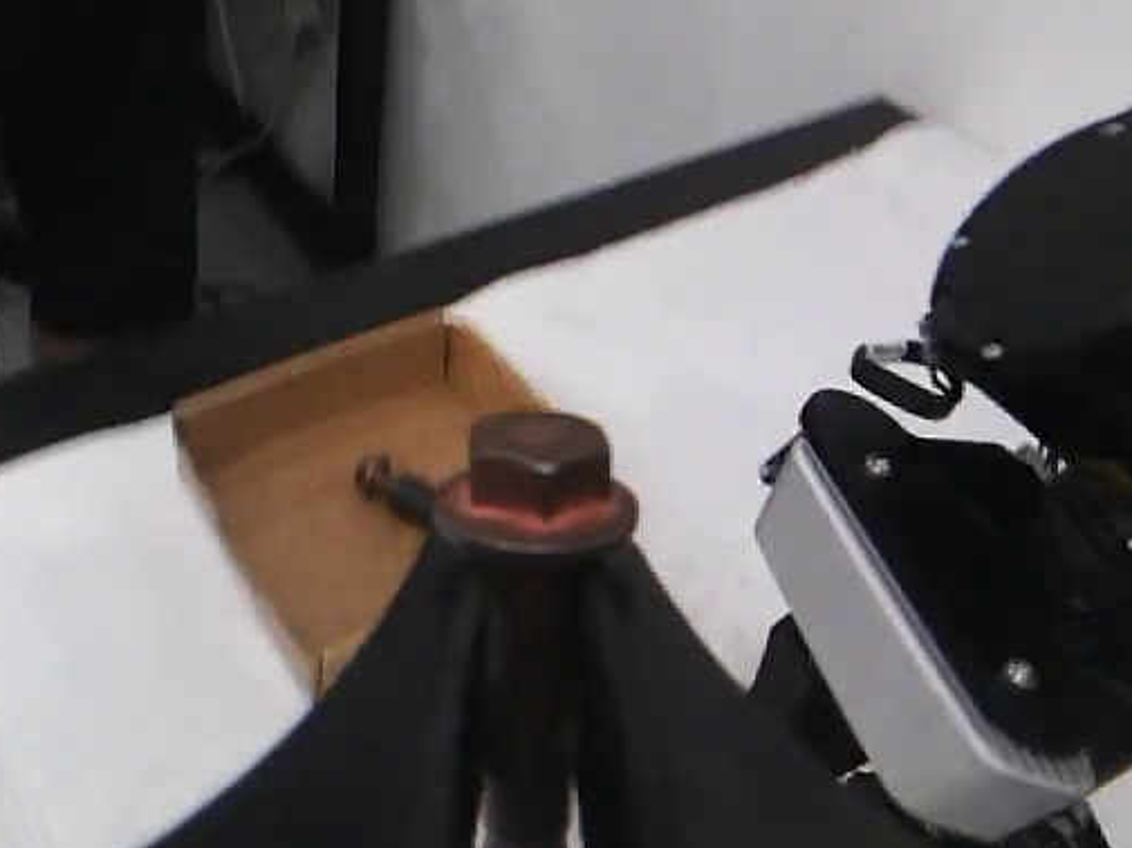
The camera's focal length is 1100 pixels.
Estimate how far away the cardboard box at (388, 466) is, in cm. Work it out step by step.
Real size ≈ 16.2 cm
Edges: (234, 558), (525, 386)
Size in pixels = √((525 - 234)² + (558 - 386)²) = 338 px
Depth = focal length · real size / size in pixels = 1100 · 16.2 / 338 = 52.7 cm
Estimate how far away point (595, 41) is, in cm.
124.7
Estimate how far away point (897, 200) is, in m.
0.819
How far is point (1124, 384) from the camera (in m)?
0.184
